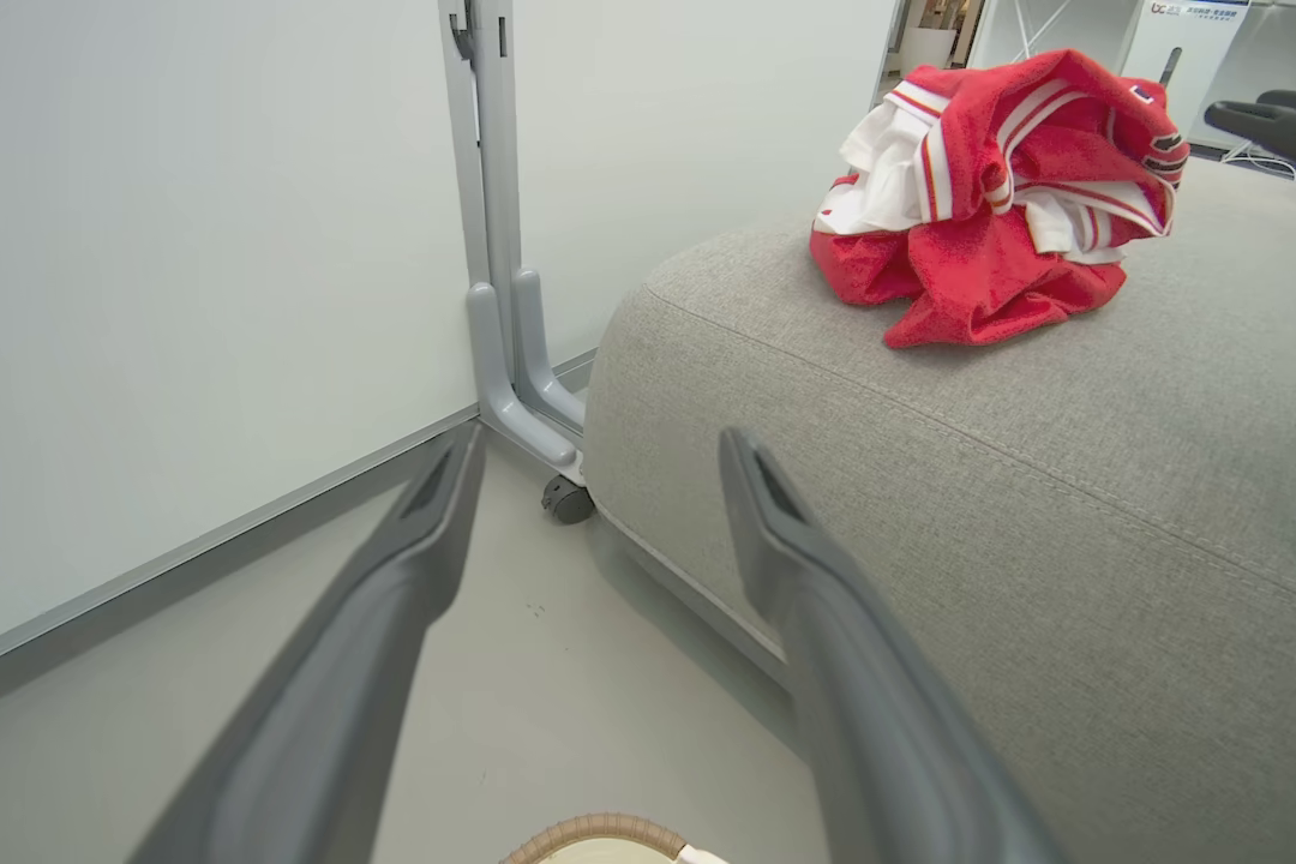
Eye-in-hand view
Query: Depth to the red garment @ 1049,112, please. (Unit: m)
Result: About 0.308 m
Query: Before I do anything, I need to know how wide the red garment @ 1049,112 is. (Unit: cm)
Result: About 14.2 cm
